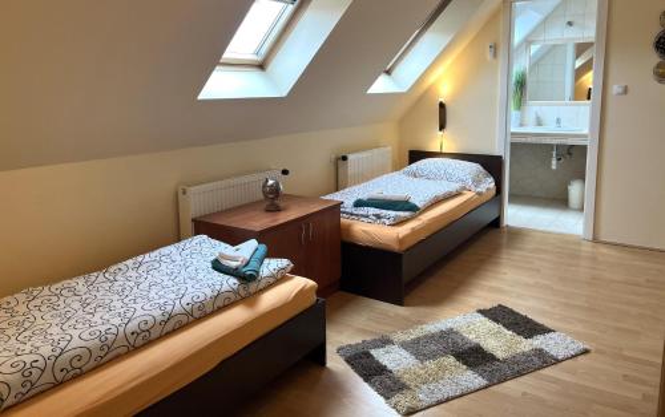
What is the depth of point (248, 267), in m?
2.338
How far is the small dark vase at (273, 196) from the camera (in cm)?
325.2
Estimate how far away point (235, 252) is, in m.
2.410
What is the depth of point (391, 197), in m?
3.738
